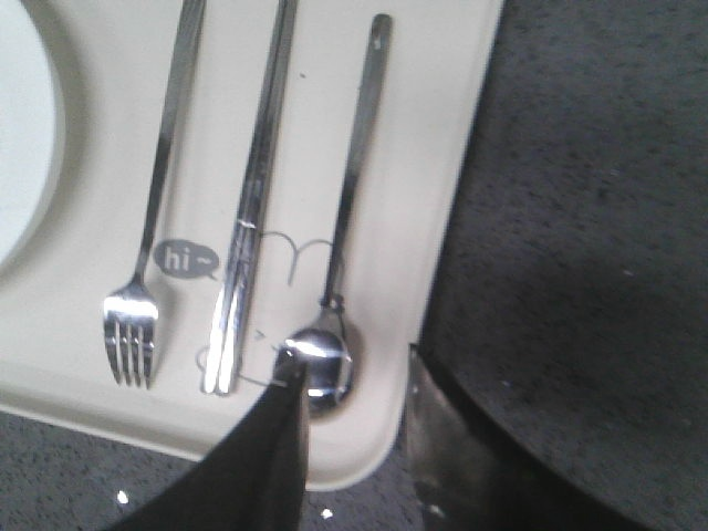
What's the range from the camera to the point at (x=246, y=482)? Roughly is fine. 7 cm
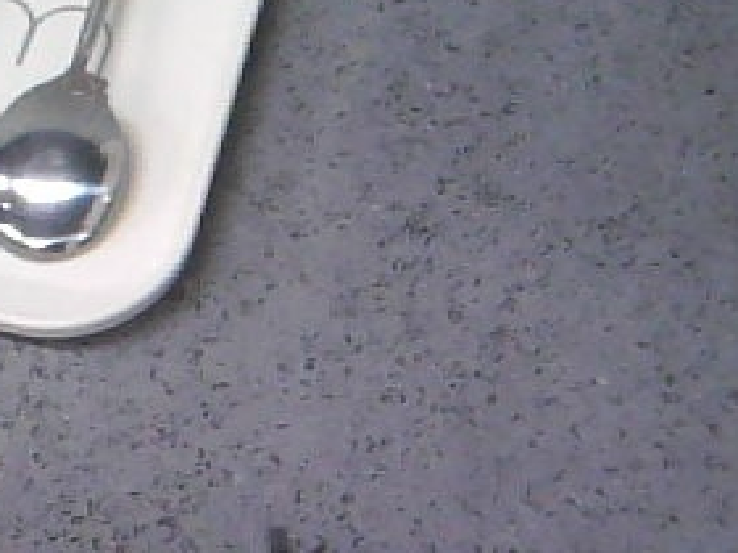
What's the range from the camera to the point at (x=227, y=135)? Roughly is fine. 35 cm
